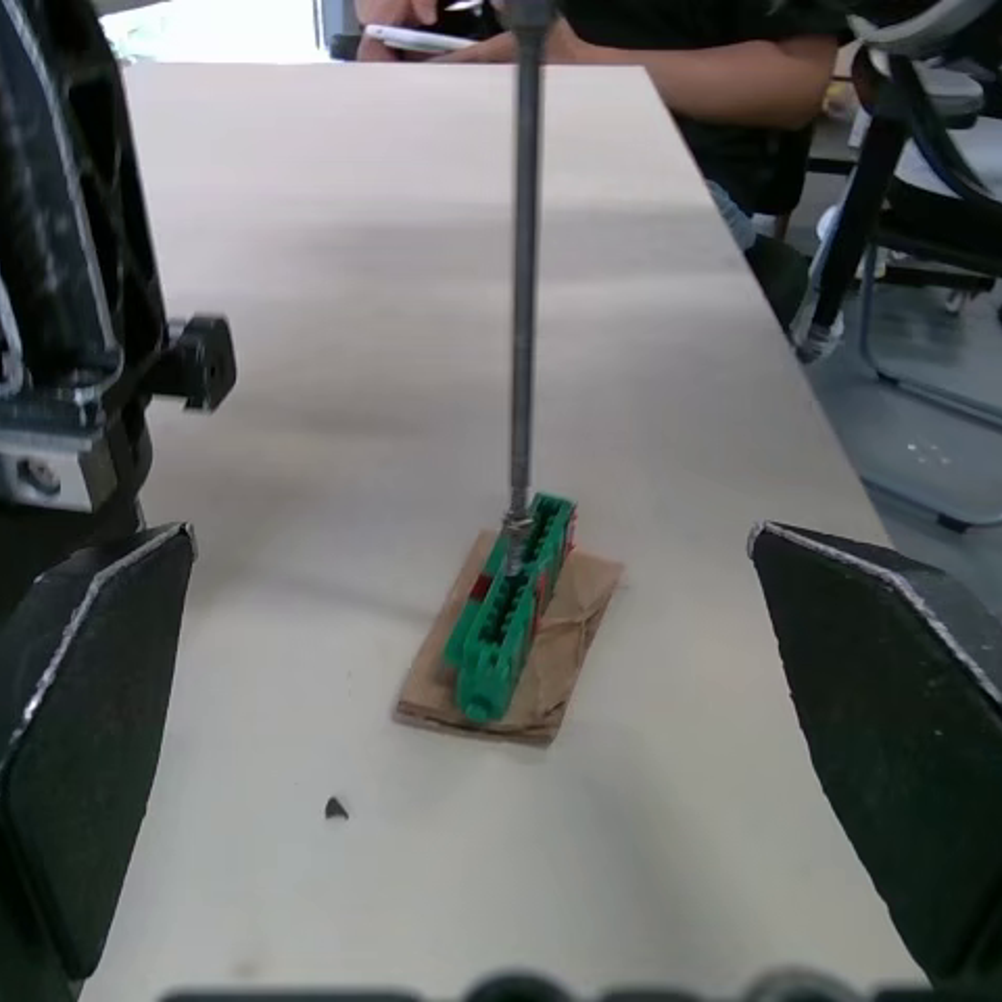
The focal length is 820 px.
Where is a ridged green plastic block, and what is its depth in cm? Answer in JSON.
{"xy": [487, 648], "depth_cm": 13.6}
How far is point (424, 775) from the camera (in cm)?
13.1
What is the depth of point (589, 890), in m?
0.116
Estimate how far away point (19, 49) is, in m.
0.085
